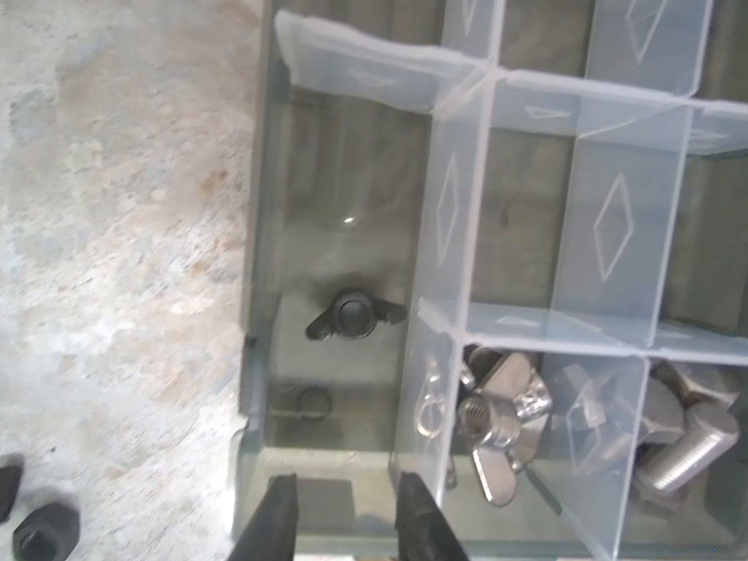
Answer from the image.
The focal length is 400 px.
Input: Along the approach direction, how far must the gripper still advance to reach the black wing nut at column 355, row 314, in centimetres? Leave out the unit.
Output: 8.0
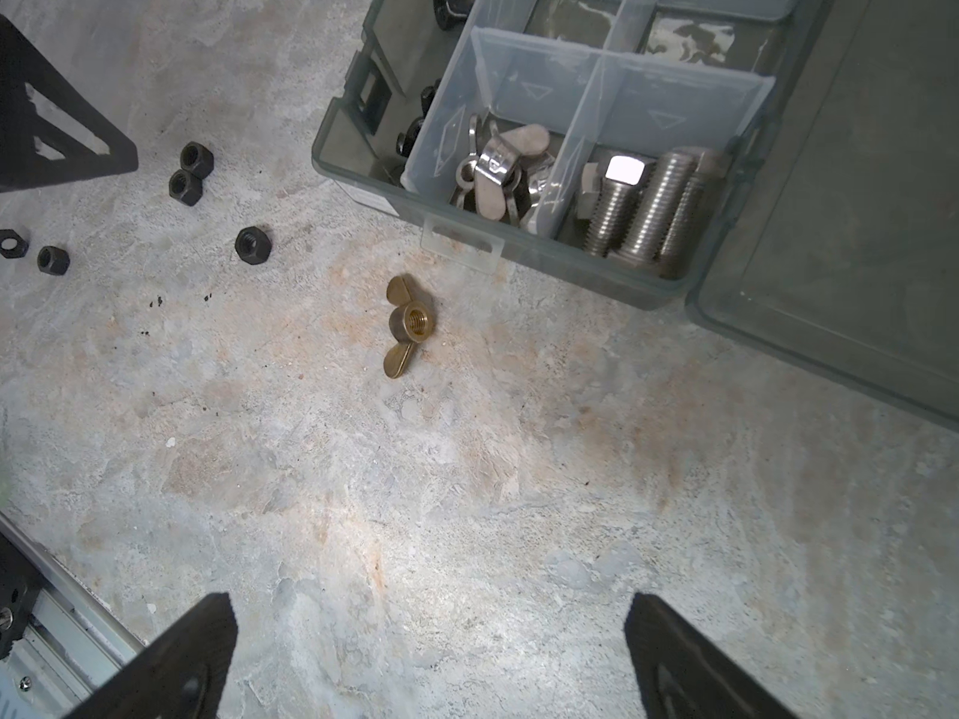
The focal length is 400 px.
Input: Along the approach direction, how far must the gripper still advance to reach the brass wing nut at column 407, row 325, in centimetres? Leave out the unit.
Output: 15.5
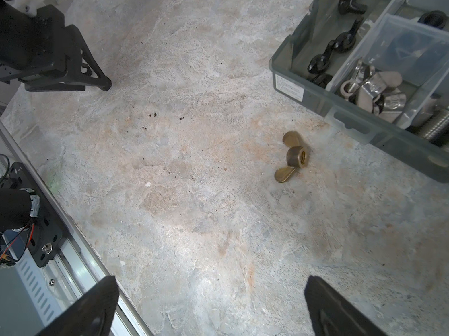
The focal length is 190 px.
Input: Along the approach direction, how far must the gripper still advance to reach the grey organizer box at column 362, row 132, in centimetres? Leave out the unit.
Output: 12.0
